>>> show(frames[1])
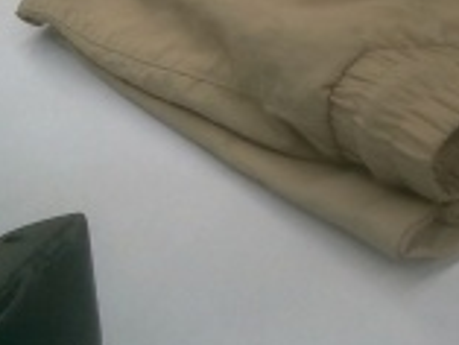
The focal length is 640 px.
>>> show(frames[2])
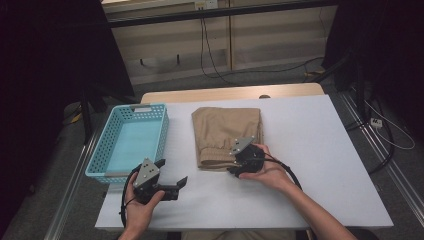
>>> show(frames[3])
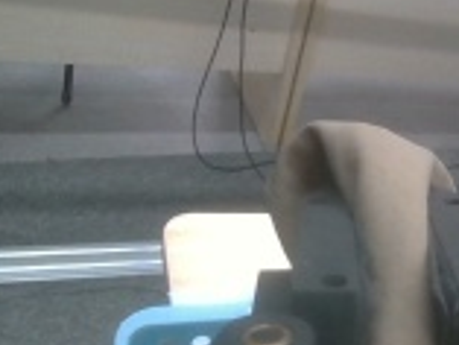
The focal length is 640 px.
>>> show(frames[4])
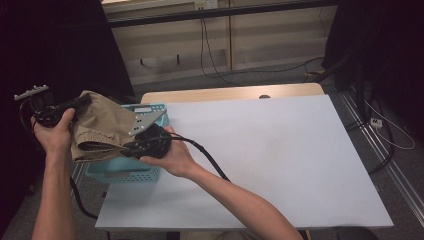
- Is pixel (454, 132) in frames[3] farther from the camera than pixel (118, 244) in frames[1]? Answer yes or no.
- Yes.
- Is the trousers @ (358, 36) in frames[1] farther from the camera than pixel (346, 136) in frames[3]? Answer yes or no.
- Yes.
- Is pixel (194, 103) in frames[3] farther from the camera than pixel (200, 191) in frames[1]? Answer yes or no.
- Yes.
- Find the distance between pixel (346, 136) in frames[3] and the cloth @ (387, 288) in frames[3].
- 0.03 m.
